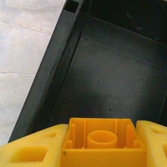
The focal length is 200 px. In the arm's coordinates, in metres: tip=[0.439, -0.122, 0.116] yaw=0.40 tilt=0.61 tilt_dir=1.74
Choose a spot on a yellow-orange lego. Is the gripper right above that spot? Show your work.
Yellow-orange lego: at (99, 159)
Where the gripper would land: (102, 133)
Offset right in the picture ≈ -0.005 m
Offset up in the picture ≈ -0.004 m
Picture right, in the arm's axes = (cos(yaw), sin(yaw)) = (cos(0.40), sin(0.40)) = (0.921, 0.389)
Picture up, in the arm's axes = (-sin(yaw), cos(yaw)) = (-0.389, 0.921)
Move = offset right · picture right + offset up · picture up = -0.005 · (0.921, 0.389) + (-0.004) · (-0.389, 0.921) = (-0.003, -0.006) m
Goal = tip + move = (0.439, -0.122) + (-0.003, -0.006) = (0.436, -0.128) m
Distance to move = √((-0.003)² + (-0.006)²) = 0.007 m
Lined up (within 0.02 m)? 0.007 < 0.02, so yes
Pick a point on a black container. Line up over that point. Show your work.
Black container: at (58, 63)
Where the gripper would land: (102, 133)
Offset right in the picture ≈ -0.022 m
Offset up in the picture ≈ 0.034 m
Picture right, in the arm's axes = (cos(yaw), sin(yaw)) = (cos(0.40), sin(0.40)) = (0.921, 0.389)
Picture up, in the arm's axes = (-sin(yaw), cos(yaw)) = (-0.389, 0.921)
Move = offset right · picture right + offset up · picture up = -0.022 · (0.921, 0.389) + 0.034 · (-0.389, 0.921) = (-0.033, 0.023) m
Goal = tip + move = (0.439, -0.122) + (-0.033, 0.023) = (0.406, -0.099) m
Distance to move = √((-0.033)² + 0.023²) = 0.040 m
Already lined up (within 0.02 m)? 0.040 ≥ 0.02, so no
